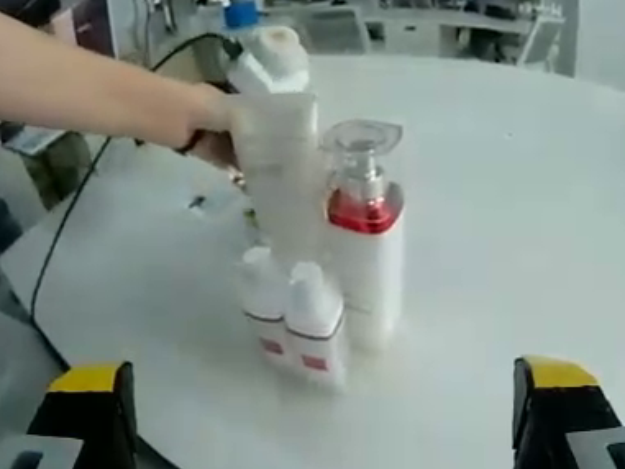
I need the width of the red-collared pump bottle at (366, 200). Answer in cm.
4.3cm.

